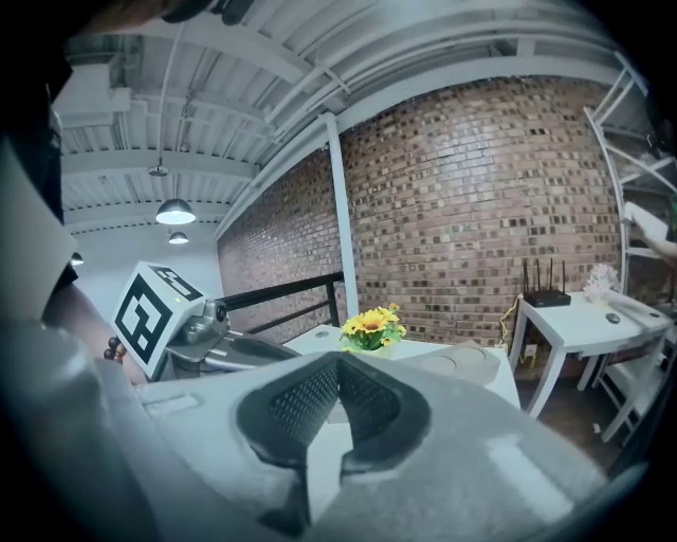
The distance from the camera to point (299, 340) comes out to 695 mm.
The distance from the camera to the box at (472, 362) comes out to 287 mm.
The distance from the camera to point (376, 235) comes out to 1265 mm.
